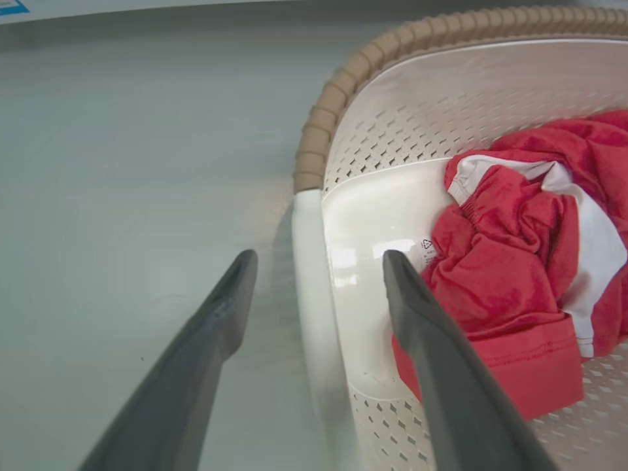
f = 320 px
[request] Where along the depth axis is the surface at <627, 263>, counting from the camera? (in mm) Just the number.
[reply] 198
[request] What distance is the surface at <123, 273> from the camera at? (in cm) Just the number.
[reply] 23.6
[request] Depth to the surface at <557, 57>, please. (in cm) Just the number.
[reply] 17.2
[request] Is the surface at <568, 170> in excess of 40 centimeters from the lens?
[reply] no
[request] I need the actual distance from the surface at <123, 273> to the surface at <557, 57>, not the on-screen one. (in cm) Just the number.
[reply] 30.8
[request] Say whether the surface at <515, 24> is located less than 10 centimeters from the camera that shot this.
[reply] no
